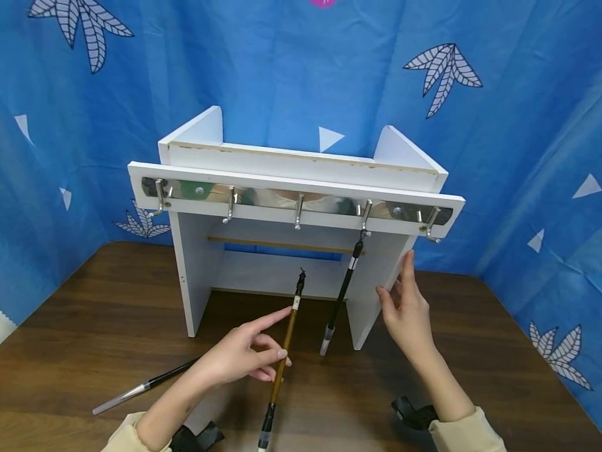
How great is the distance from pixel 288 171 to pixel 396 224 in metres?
0.163

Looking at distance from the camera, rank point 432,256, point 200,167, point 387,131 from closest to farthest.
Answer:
1. point 200,167
2. point 387,131
3. point 432,256

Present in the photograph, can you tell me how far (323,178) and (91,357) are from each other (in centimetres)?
51.0

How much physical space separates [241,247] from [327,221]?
17.01 inches

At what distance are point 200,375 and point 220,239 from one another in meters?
0.281

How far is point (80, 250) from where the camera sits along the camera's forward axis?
0.607 metres

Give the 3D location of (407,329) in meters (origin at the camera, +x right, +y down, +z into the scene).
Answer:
(0.145, 0.157, 0.398)

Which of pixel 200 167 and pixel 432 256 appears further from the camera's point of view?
pixel 432 256

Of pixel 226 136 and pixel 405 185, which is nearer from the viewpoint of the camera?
pixel 405 185

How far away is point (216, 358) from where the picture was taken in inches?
13.31

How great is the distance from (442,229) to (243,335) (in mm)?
288

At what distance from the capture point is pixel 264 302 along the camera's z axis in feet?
1.871

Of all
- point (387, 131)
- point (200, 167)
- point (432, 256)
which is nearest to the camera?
point (200, 167)

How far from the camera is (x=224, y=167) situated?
31.7 cm

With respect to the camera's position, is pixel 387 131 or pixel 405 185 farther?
pixel 387 131

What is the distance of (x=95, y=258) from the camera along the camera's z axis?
68.0cm

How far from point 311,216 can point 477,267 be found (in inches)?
26.48

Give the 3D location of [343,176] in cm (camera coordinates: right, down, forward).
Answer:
(4.8, -6.2, 32.5)

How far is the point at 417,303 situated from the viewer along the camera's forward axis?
1.317ft

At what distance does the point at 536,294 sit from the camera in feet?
2.063

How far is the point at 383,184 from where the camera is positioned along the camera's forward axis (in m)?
0.332

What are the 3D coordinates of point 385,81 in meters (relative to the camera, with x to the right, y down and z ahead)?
(0.150, -0.286, 0.520)

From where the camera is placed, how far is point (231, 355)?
1.118 ft
